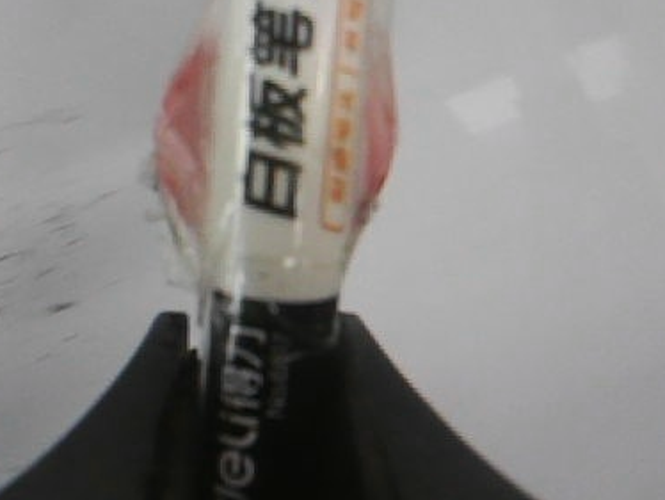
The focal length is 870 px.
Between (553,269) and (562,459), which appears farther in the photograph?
(562,459)

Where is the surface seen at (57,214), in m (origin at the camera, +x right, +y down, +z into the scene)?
(-0.071, -0.009, 0.221)

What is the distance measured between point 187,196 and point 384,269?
168 mm

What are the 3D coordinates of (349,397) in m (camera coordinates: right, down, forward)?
(0.002, 0.016, 0.098)

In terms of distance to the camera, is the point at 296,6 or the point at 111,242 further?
the point at 111,242

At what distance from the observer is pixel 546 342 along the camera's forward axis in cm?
30.6

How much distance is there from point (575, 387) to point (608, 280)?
0.052 meters

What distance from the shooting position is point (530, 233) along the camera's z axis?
270 millimetres

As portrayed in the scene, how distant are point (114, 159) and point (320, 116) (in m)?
0.132

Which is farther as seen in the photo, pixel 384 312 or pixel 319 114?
pixel 384 312

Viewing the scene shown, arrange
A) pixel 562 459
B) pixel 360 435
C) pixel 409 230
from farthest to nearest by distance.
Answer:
1. pixel 562 459
2. pixel 409 230
3. pixel 360 435

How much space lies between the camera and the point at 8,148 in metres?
0.205

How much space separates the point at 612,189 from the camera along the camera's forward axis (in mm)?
267

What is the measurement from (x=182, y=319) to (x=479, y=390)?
8.29 inches

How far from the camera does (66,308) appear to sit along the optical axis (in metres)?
0.242

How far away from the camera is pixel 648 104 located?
0.816ft

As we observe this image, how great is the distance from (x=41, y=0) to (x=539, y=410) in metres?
0.230

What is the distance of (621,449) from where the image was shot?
0.360 m

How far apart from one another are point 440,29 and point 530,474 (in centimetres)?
20.6

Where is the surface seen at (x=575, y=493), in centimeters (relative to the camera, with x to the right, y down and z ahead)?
(9.7, 9.7, 37.4)

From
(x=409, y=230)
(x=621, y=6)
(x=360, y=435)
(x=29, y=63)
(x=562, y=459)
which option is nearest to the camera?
(x=360, y=435)

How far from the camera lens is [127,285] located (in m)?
0.242

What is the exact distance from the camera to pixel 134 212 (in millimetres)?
227
